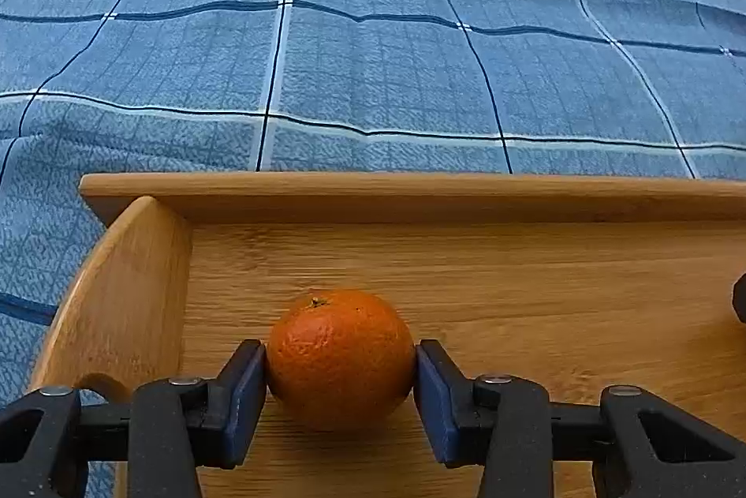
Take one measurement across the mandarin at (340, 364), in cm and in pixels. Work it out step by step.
True span ≈ 3.7 cm
Edge pixels: (335, 288), (345, 432)
Span in pixels = sqrt((345 - 335)^2 + (432 - 288)^2) = 144 px
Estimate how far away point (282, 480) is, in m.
0.155
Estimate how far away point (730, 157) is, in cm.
28.2
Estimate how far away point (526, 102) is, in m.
0.287
